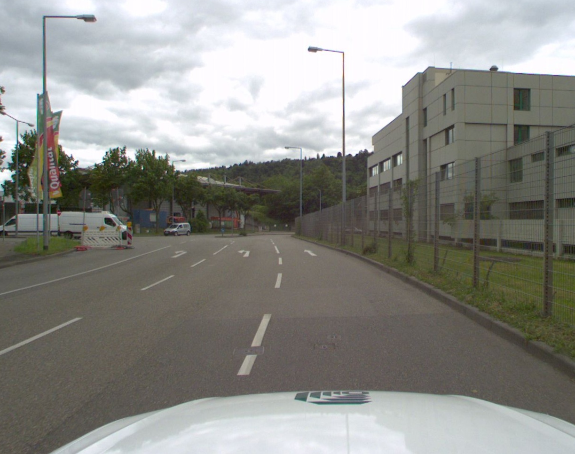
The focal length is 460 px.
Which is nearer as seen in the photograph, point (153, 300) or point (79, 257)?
point (153, 300)

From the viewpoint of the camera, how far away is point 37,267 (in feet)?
57.8

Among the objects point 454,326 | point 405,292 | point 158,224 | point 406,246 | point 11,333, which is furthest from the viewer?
point 158,224

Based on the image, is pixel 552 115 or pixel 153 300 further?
pixel 552 115

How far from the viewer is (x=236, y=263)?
57.2 ft

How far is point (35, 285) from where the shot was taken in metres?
12.7

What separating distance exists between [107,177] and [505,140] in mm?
52709

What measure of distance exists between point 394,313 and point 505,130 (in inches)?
1610

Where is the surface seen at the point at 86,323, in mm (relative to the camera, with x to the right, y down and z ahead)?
(-3090, 1484, 7467)

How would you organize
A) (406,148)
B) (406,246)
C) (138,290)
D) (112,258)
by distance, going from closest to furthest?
(138,290) → (406,246) → (112,258) → (406,148)

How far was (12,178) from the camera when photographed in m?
62.3

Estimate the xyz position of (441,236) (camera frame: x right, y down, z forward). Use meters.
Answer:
(3.64, 0.21, 10.34)

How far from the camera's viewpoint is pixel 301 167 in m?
58.0

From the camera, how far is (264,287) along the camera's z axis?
35.4ft

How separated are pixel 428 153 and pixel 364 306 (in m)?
44.8

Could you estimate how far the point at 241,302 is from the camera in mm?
8902

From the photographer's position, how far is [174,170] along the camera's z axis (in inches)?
2758

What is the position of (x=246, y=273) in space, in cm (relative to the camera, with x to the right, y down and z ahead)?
(-116, 140, 1412)

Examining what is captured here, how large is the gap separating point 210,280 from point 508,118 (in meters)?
39.3

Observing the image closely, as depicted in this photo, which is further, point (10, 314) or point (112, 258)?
point (112, 258)

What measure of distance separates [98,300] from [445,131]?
4224cm

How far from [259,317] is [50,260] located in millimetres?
16220

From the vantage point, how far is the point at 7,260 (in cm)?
1955
